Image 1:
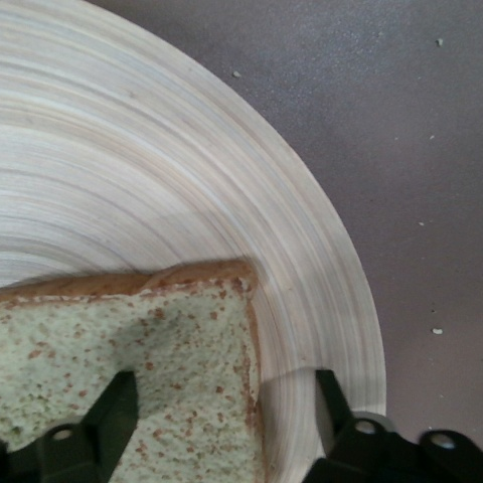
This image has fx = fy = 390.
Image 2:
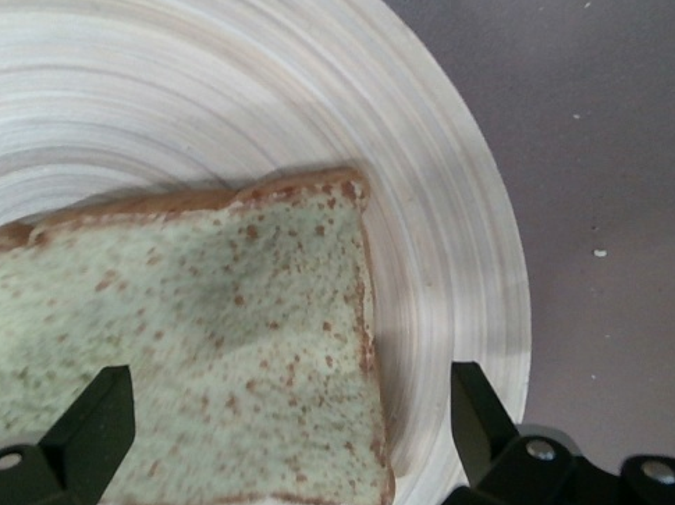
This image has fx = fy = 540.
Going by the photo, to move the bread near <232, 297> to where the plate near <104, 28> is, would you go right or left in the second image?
Left.
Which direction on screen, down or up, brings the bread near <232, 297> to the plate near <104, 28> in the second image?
Up.
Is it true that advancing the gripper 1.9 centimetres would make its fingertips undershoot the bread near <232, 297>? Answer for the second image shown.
No.
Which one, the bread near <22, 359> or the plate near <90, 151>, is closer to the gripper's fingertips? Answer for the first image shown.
The bread.
